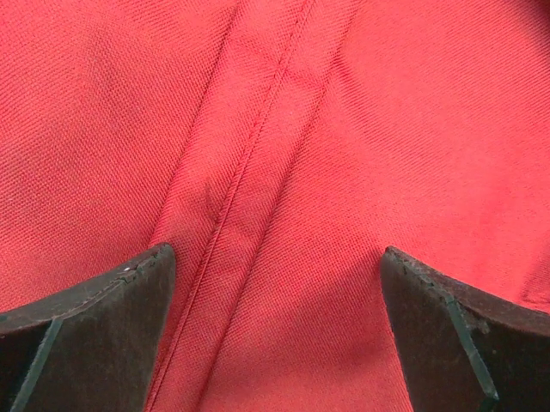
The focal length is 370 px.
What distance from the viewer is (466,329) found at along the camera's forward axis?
0.080 metres

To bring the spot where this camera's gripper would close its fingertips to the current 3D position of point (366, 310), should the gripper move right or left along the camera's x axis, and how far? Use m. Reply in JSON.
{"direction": "right", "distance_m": 0.037}

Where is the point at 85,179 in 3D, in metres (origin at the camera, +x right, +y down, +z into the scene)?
(-0.071, -0.010, 0.139)

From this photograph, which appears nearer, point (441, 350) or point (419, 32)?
point (441, 350)

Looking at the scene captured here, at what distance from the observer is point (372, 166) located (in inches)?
5.85

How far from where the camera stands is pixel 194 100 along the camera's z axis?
143mm

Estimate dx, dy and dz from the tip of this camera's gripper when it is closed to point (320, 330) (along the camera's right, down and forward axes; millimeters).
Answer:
(18, 32, 0)

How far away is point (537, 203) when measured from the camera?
154mm

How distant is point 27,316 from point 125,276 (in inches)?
1.20

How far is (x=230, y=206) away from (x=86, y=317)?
67 millimetres

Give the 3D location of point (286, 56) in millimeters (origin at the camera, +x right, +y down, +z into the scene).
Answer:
(4, -57, 142)

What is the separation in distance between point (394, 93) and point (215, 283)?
0.342ft

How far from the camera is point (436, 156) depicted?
15.2 cm

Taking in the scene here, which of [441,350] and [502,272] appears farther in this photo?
[502,272]

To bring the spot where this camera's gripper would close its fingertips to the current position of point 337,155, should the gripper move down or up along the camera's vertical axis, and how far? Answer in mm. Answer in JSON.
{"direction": "up", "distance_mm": 39}

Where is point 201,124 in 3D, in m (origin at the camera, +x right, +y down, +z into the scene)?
(-0.028, -0.031, 0.141)

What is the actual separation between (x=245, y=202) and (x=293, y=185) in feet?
0.068

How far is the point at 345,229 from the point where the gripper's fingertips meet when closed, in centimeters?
2.9

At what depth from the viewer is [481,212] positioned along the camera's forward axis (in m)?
0.154

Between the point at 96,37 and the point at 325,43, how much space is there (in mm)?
85

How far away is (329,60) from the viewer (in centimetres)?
14.4

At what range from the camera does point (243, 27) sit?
0.140 metres

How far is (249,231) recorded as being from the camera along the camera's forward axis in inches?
5.61

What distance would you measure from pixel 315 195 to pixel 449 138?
2.41 inches

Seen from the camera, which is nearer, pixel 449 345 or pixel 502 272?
pixel 449 345
